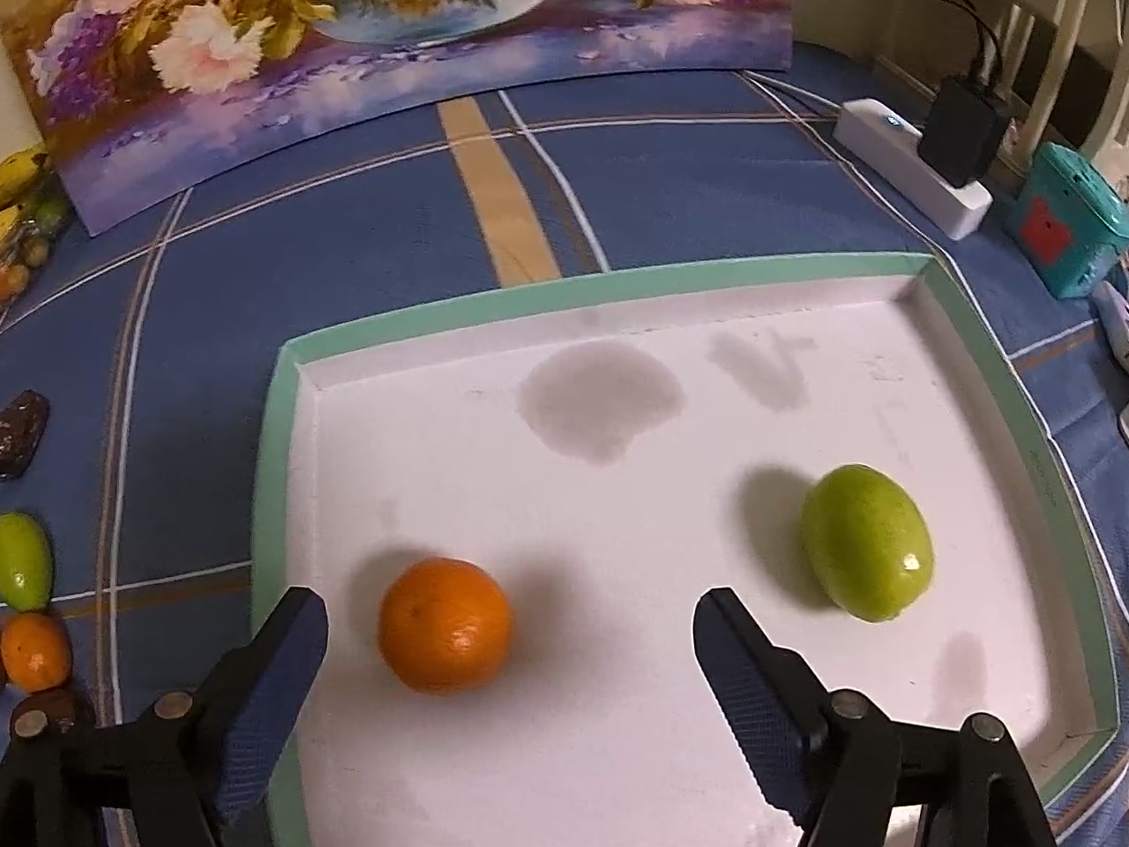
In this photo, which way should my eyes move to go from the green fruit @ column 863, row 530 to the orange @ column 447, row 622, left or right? Left.
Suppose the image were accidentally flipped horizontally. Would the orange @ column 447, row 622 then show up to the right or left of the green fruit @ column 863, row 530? Right.
